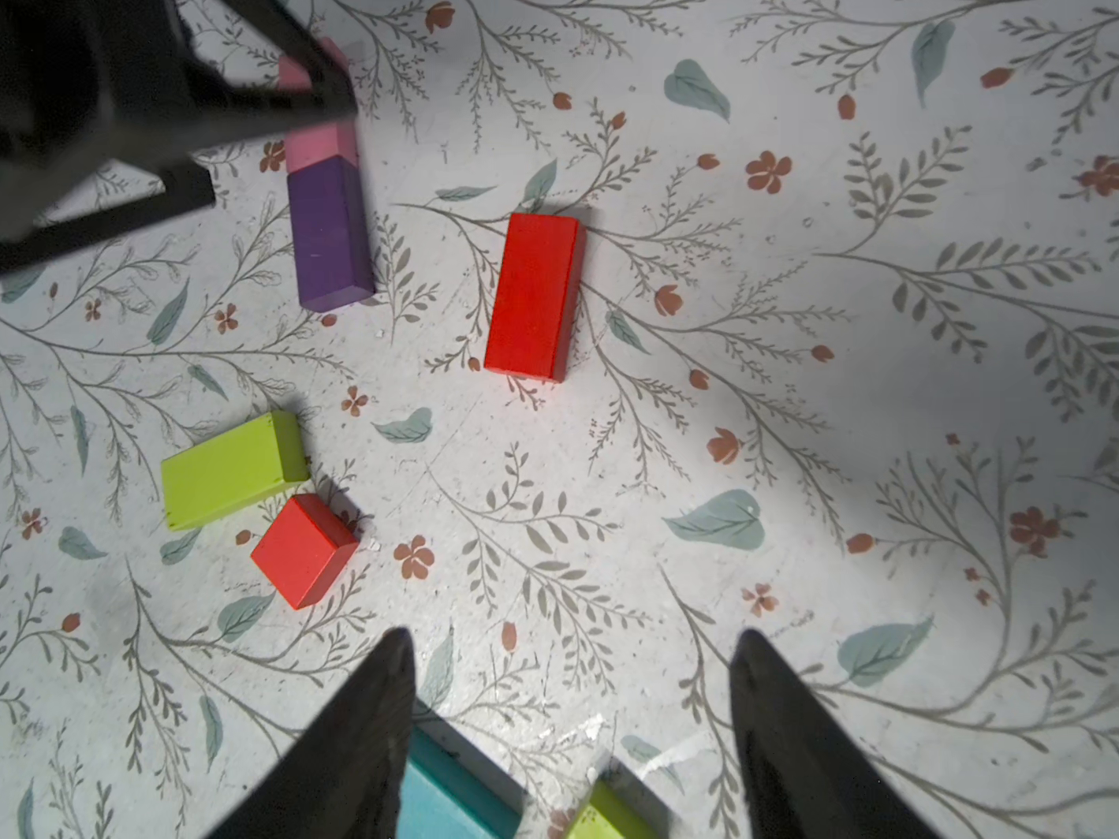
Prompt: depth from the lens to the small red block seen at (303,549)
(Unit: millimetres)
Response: 210 millimetres

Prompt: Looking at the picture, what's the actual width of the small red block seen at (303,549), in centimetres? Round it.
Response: 3 centimetres

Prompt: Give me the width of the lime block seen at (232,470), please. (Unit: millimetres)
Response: 32 millimetres

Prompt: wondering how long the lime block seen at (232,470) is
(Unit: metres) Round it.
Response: 0.06 metres

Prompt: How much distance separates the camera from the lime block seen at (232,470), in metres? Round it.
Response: 0.22 metres

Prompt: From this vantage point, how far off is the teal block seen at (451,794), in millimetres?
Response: 184 millimetres

